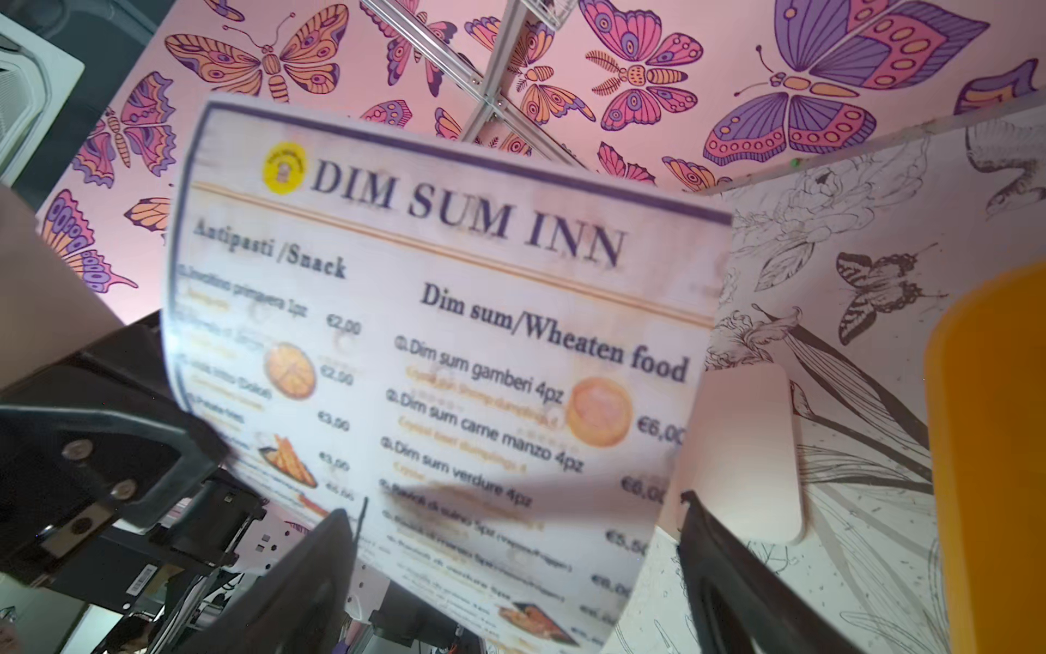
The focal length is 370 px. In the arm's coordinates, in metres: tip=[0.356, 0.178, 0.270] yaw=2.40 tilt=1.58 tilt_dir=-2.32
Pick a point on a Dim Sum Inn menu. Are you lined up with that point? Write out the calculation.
Dim Sum Inn menu: pixel (437, 312)
Spot straight below the gripper: (515, 530)
Gap right in the image ≈ 0.032 m (measured parallel to the ground, though from here the point appears left of the landing spot)
Gap up in the image ≈ 0.011 m
Image right, in the arm's axes = (cos(yaw), sin(yaw)) = (cos(2.40), sin(2.40)) = (-0.737, 0.675)
Image up, in the arm's axes = (-sin(yaw), cos(yaw)) = (-0.675, -0.737)
Move = gap right × image right + gap up × image up = 0.032 × (-0.737, 0.675) + 0.011 × (-0.675, -0.737) = (-0.031, 0.013) m
Goal = tip + move = (0.356, 0.178) + (-0.031, 0.013) = (0.325, 0.191) m
Length of the move = √((-0.031)² + 0.013²) = 0.034 m
Lined up (within 0.02 m)? 0.034 ≥ 0.02, so no
